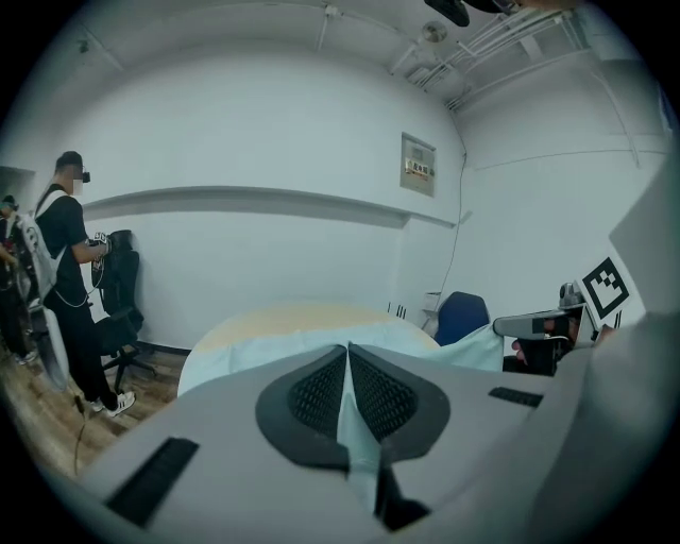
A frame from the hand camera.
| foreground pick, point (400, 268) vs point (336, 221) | point (336, 221) |
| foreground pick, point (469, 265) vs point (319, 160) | point (319, 160) |
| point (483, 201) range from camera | 1.23 metres |
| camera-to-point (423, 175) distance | 1.29 metres |
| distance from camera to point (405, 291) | 1.54 metres |
